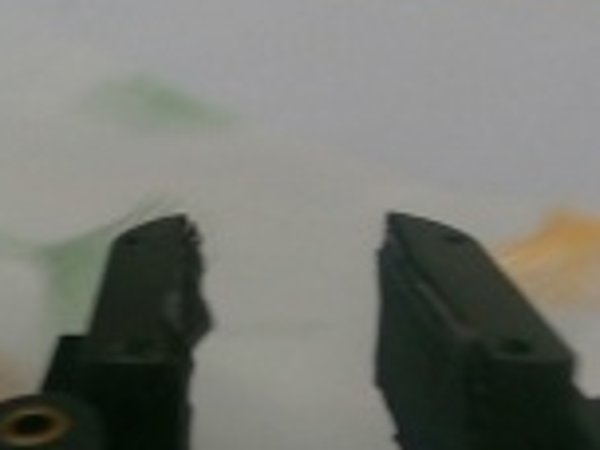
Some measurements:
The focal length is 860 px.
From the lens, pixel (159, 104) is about 26.2 cm away.
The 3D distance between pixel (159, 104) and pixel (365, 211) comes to 7.6 cm.
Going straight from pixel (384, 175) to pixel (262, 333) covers 6.0 cm.
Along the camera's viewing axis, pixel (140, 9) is 29.4 cm out.
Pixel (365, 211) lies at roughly 23.0 cm from the camera.
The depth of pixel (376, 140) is 24.7 cm.
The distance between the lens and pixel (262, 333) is 20.6 cm.
